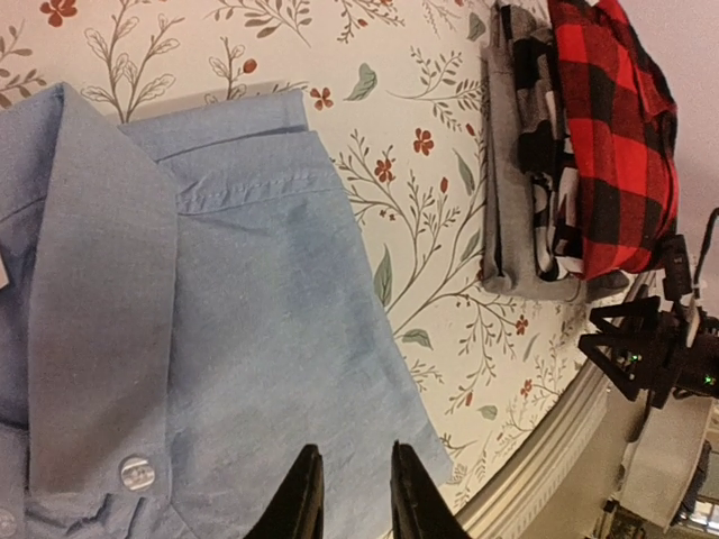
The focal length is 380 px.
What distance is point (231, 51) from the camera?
144mm

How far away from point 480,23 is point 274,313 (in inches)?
10.27

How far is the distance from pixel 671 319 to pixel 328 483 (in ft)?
1.077

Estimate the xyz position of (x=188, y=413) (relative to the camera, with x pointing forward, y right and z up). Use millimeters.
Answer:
(116, -57, -51)

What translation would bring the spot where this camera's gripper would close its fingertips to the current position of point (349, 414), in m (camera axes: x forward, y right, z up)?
(0.063, -0.003, -0.013)

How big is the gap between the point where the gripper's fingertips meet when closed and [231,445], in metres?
0.058

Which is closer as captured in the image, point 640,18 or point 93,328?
point 93,328

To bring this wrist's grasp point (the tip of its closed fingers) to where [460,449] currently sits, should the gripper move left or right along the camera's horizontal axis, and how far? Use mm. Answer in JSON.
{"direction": "right", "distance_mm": 75}

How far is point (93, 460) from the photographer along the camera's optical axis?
86 mm

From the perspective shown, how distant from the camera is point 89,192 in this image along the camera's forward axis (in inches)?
3.36

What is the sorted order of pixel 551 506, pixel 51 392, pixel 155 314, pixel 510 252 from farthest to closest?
pixel 551 506, pixel 510 252, pixel 155 314, pixel 51 392

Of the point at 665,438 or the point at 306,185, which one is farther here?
the point at 665,438

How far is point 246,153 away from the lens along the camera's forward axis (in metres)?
0.132

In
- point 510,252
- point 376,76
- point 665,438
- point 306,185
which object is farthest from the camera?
point 665,438

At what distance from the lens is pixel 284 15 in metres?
0.157

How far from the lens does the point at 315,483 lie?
77 millimetres

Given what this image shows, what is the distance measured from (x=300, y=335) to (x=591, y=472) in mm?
600

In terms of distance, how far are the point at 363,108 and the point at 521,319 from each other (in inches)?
8.03

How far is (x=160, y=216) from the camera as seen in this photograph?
107 mm

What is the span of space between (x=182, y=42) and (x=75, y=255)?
0.104 m

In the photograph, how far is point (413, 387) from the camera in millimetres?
175

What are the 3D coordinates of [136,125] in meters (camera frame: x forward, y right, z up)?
(0.116, -0.079, 0.050)

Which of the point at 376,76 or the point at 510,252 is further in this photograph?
the point at 510,252

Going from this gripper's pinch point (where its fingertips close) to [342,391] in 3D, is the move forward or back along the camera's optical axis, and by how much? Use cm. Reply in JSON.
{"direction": "forward", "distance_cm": 6.2}

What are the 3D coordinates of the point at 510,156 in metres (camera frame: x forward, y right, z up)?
(0.242, 0.106, 0.074)

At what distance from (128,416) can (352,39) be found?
19.7 centimetres

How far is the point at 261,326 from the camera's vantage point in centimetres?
13.5
